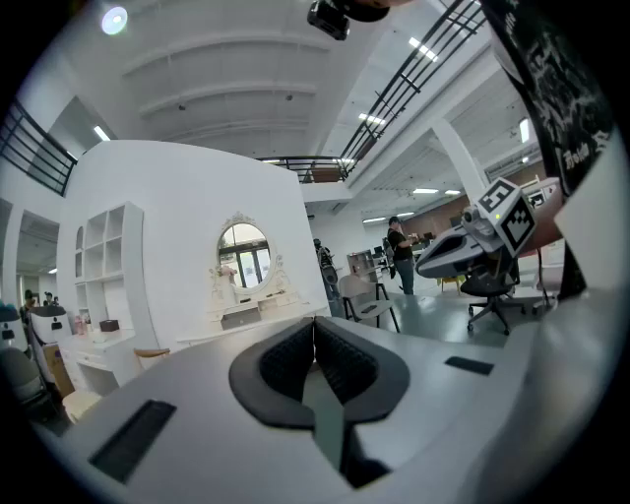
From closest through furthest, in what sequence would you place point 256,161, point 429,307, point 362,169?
1. point 256,161
2. point 429,307
3. point 362,169

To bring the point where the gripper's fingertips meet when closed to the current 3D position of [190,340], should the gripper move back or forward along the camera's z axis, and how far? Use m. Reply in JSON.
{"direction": "forward", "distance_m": 0.513}

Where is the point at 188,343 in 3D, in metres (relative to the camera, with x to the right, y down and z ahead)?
(-0.720, 0.547, 0.610)

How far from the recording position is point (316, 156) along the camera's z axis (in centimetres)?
347.6

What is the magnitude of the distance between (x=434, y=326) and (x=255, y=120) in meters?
5.91

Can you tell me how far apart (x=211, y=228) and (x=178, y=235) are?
1.042 feet

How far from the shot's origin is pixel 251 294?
44.60 inches

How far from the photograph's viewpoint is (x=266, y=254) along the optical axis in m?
1.26

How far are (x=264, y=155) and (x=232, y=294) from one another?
492.5cm

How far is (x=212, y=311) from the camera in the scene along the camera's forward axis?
958mm

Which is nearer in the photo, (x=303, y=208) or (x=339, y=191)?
(x=303, y=208)

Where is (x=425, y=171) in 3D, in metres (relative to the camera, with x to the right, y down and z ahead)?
(2.907, -1.991, 3.057)

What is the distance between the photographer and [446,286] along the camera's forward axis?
2.65 meters

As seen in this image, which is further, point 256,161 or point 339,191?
point 339,191

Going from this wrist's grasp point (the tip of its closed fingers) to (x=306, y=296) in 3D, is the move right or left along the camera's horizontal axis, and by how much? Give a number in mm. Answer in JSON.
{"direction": "left", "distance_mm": 70}

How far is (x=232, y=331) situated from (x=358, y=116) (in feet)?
16.02

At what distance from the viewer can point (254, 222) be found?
1245 mm

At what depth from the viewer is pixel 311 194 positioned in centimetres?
322.7

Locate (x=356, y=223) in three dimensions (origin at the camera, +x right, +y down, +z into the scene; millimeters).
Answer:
(1475, -836, 4934)

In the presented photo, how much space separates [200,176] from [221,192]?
1.044ft

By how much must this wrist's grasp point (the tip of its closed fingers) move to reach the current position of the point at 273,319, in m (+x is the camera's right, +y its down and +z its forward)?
(-0.251, 0.374, 0.709)

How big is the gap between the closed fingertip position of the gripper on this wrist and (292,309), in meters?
0.93

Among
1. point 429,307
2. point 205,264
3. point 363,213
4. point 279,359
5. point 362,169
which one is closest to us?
point 279,359

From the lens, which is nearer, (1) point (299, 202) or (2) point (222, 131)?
(1) point (299, 202)

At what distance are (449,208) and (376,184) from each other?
3.91 m

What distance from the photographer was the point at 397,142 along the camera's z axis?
6.739 feet

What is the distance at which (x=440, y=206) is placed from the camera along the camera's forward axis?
4808 mm
